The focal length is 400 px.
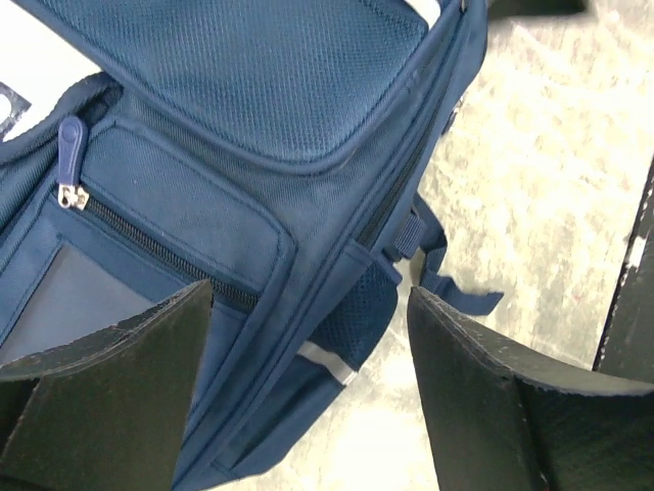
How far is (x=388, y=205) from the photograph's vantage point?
7.64 inches

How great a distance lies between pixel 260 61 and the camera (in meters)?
0.179

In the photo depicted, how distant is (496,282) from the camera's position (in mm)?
328

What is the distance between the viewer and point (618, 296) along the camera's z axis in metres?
0.331

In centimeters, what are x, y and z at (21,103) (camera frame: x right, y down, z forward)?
(-14.1, -6.7, 18.4)

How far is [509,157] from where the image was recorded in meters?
0.345

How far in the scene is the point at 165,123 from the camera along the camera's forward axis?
0.182m

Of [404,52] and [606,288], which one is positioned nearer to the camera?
[404,52]

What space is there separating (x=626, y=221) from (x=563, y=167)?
71 millimetres

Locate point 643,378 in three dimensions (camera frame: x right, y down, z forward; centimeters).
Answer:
(25.7, 10.5, 31.9)

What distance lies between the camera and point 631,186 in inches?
13.69

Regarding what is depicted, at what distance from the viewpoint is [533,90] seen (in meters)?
0.357

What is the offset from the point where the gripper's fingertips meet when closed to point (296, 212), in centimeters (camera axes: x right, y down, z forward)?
(-0.7, -3.4, 3.1)

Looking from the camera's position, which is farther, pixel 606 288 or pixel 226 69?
pixel 606 288

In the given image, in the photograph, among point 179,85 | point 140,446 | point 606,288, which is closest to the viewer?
point 140,446

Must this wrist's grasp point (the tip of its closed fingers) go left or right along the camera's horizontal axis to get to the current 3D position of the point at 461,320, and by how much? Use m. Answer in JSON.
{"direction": "right", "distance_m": 0.043}

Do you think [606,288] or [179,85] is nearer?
[179,85]

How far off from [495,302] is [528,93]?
0.191 meters

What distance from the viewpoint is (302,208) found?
0.180m

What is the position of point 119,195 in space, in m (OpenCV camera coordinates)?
(-0.093, -0.023, 0.178)

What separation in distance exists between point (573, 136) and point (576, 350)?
0.185m

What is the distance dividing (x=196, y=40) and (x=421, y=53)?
0.334 ft

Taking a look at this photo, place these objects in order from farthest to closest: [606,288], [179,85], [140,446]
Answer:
[606,288]
[179,85]
[140,446]

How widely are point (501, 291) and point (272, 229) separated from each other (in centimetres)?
22.8

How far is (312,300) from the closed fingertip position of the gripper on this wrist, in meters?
0.046

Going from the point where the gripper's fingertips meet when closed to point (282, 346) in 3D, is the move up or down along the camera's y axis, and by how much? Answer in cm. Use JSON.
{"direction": "down", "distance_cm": 3.0}

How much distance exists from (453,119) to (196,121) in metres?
0.230
